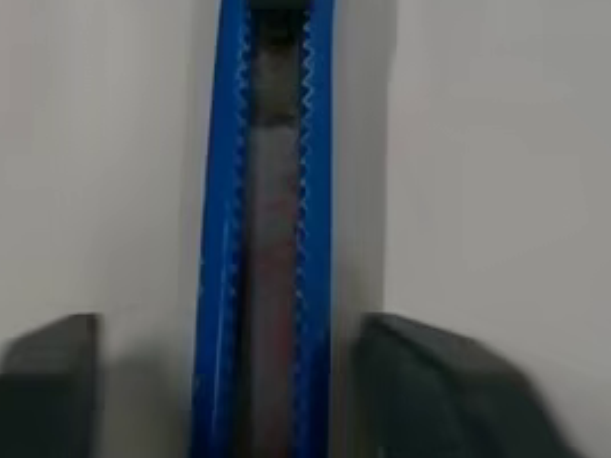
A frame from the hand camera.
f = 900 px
Which one is closer up, the spot at (343, 181) or the spot at (26, 390)?
The spot at (26, 390)
How far off is the spot at (363, 78) from whoever took this picture?
4.4 inches
camera to the spot at (119, 90) distance pls
4.5 inches
How far from the camera would you say the spot at (5, 358) is?
3.3 inches
